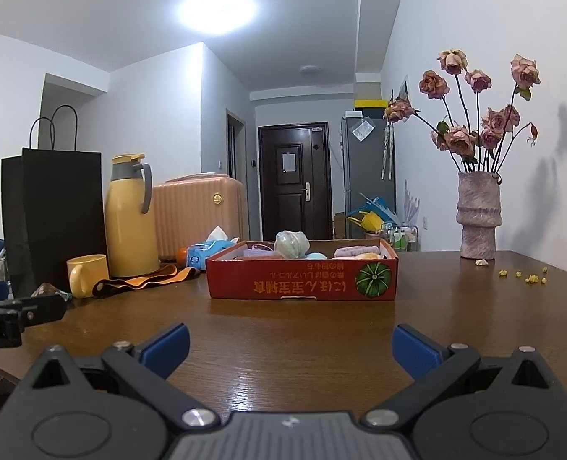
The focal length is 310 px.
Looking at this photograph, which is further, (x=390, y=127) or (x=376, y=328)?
(x=390, y=127)

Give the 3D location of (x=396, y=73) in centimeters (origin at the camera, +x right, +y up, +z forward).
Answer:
(103.9, 148.4, 252.7)

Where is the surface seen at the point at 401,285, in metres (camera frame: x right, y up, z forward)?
(0.221, -0.103, 0.550)

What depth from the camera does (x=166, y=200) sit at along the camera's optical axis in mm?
856

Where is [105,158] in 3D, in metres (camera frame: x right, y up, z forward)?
(-2.095, 0.872, 3.197)

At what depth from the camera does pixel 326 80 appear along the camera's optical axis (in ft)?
14.15

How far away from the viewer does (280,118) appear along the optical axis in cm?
497.2

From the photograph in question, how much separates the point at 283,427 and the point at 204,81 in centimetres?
352.4

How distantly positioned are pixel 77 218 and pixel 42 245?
122 mm

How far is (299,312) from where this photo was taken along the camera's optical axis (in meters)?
0.45

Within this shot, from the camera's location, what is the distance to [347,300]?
48.9cm

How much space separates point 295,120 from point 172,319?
4.91 metres

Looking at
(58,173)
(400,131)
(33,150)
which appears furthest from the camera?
(400,131)

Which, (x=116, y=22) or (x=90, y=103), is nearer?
(x=116, y=22)

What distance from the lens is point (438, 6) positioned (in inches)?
46.17

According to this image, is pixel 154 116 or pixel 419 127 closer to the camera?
pixel 419 127

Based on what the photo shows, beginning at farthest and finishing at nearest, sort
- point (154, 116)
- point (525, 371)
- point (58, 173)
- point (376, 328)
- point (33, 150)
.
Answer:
1. point (154, 116)
2. point (58, 173)
3. point (33, 150)
4. point (376, 328)
5. point (525, 371)

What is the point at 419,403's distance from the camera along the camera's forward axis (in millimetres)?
57

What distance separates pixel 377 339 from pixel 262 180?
16.091 feet

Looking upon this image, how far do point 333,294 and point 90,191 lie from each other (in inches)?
23.93

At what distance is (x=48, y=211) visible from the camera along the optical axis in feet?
1.71

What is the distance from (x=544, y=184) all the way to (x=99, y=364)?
3.165 feet

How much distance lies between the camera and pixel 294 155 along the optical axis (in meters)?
5.01
